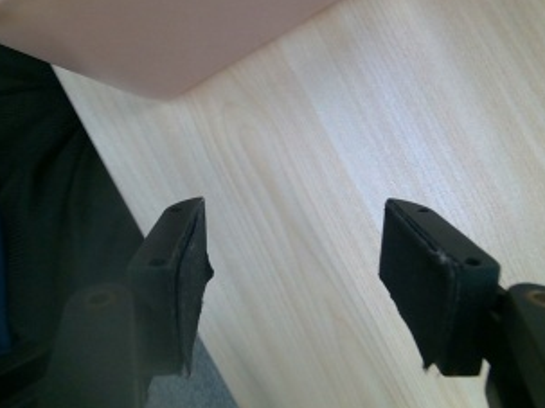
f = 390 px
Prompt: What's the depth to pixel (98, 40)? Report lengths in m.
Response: 0.105

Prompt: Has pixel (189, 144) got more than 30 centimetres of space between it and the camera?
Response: no

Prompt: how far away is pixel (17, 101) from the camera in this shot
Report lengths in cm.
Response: 26.2

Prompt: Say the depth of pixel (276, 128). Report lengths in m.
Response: 0.194

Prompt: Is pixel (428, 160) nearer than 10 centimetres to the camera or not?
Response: no

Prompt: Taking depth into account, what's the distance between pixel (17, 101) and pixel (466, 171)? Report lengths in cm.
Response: 28.4

